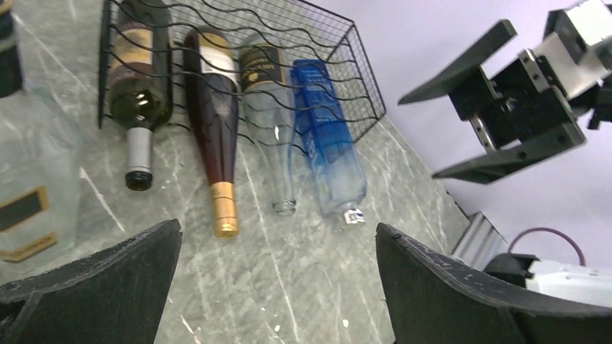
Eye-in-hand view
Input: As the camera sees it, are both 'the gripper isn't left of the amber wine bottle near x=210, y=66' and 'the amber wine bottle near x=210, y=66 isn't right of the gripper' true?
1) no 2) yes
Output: 2
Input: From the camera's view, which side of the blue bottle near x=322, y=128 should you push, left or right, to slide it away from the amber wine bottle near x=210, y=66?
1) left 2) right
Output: 1
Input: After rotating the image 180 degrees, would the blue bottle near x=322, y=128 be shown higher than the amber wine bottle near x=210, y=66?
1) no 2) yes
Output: 2
